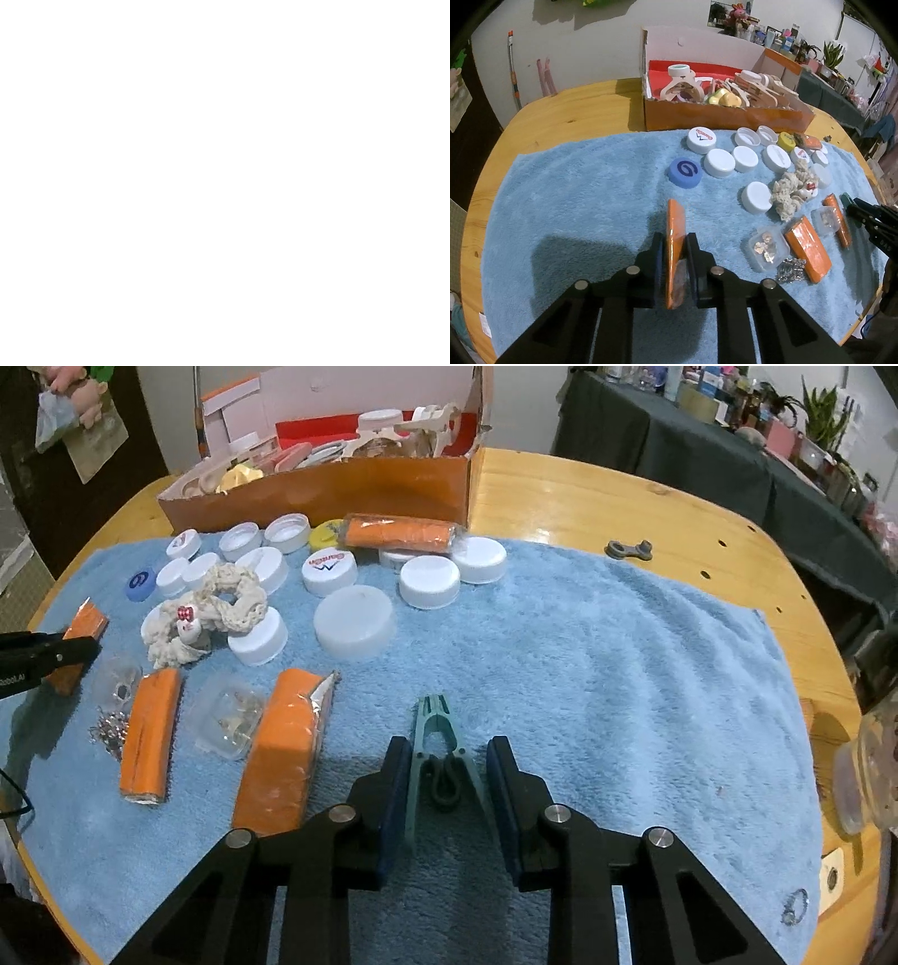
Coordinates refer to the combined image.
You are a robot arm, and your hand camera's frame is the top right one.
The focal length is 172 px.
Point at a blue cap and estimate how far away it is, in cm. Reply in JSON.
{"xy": [685, 174], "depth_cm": 15.2}
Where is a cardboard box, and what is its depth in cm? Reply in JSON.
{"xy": [716, 120], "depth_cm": 18.7}
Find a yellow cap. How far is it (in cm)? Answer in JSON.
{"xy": [785, 138], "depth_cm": 19.8}
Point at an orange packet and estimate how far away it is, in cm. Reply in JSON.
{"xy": [675, 215], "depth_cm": 11.4}
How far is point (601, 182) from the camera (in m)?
0.154
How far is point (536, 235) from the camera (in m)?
0.120
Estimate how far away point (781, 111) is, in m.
0.178
